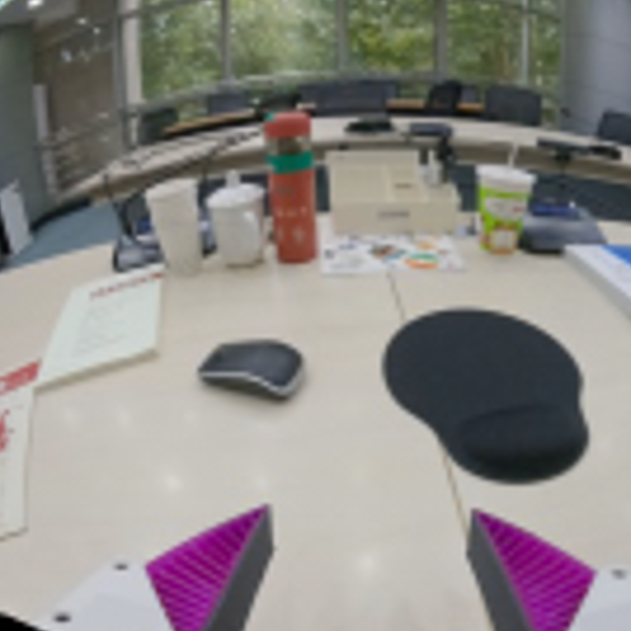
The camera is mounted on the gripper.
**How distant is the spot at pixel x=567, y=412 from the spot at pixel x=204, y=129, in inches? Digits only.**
151

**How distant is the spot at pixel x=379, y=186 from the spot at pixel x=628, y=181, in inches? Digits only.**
70

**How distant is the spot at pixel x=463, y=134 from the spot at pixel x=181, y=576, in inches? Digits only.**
78

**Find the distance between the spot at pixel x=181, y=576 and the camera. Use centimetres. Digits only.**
10

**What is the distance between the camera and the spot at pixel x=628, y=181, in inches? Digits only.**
62

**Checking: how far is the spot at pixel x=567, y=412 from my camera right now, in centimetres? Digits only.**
32

